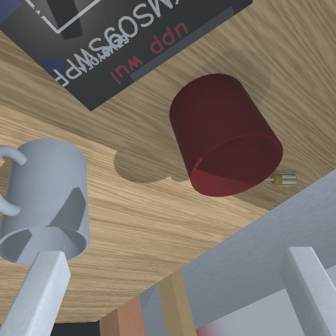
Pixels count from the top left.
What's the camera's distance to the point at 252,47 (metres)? about 0.263 metres
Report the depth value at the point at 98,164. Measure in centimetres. about 33.6 centimetres
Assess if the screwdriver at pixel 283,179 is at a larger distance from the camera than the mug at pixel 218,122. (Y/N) Y
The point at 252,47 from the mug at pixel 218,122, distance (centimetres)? about 8.7 centimetres
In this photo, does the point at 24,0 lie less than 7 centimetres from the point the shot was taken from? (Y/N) N
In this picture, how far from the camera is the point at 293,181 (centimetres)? about 42.9 centimetres
